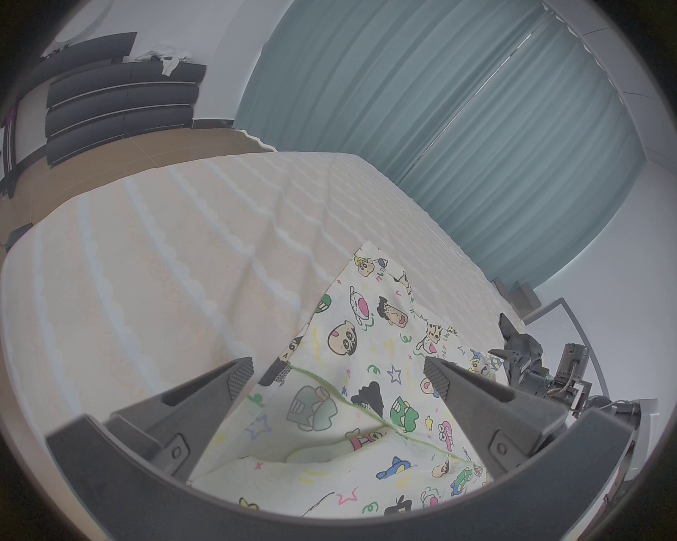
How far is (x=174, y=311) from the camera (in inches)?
5.13

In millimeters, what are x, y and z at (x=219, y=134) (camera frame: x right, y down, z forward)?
(-1146, -1321, 1316)

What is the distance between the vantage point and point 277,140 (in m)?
1.43

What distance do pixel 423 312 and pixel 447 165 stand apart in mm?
1279

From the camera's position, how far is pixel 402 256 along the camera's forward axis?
0.46 meters

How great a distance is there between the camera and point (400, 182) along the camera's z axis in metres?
1.27

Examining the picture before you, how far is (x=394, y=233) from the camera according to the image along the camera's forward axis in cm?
52.5

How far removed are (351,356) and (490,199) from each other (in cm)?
156.3

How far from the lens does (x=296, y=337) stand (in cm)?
18.2

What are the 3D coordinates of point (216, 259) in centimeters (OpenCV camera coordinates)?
(-13.9, -1.2, 18.6)

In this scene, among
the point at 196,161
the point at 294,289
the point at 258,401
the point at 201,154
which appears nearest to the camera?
the point at 258,401

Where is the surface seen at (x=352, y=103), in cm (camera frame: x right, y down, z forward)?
(10.6, -123.4, 105.4)

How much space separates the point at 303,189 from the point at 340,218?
0.11 meters

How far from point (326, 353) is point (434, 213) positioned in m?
1.46

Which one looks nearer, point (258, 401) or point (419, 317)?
point (258, 401)

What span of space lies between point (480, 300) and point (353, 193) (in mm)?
712

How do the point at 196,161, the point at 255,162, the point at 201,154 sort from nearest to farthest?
the point at 196,161 < the point at 255,162 < the point at 201,154

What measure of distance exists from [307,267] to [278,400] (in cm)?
17.1

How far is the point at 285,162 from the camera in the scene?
0.45 meters

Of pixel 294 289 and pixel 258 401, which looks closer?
pixel 258 401

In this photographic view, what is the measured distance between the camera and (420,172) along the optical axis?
1.18 metres

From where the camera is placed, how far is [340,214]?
0.41 meters

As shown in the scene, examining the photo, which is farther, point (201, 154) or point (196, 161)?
point (201, 154)
